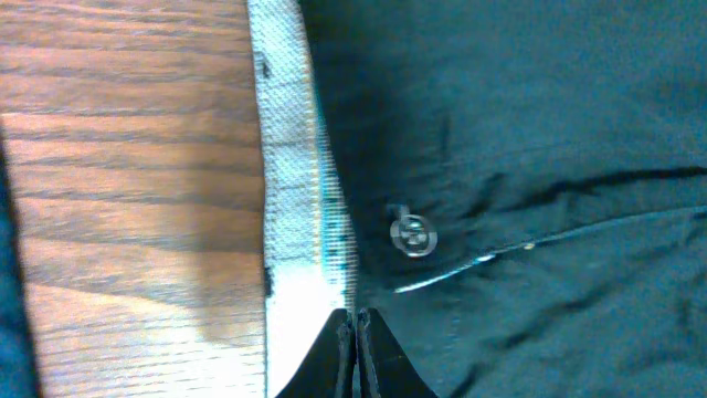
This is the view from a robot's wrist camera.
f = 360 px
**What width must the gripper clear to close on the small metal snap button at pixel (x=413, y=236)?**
1.8 cm

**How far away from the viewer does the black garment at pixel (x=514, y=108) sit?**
14.4 cm

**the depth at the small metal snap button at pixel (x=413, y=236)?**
13.2 cm

